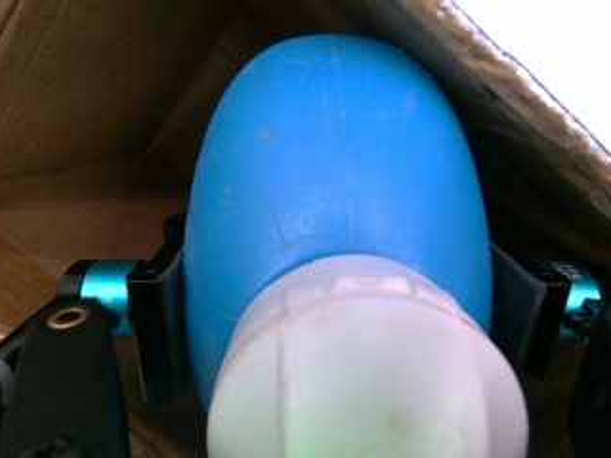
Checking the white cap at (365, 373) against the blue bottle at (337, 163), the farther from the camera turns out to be the blue bottle.
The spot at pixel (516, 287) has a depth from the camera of 8.3 centimeters.
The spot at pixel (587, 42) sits 20.9 centimeters from the camera.
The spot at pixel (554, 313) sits 7.8 centimeters from the camera.
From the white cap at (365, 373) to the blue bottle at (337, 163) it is 3.8 centimeters.
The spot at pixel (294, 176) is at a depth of 7.5 centimeters.
